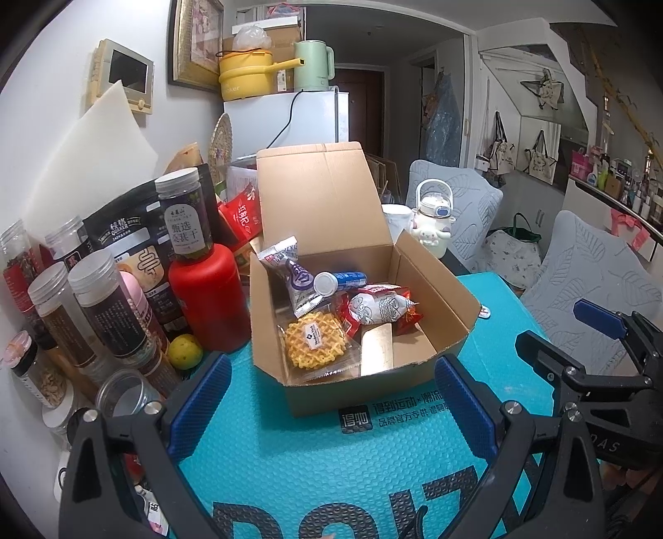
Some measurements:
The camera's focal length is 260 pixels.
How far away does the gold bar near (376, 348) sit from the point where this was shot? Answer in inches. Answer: I'd say 13.1 inches.
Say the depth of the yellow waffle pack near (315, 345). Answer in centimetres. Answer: About 32.1 centimetres from the camera.
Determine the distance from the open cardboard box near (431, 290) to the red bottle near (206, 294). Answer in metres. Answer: roughly 0.317 metres
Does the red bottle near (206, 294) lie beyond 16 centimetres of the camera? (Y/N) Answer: Y
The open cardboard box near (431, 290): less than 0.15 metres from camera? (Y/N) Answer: N
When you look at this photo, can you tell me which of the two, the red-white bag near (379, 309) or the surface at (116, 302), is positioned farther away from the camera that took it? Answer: The red-white bag near (379, 309) is the more distant one.
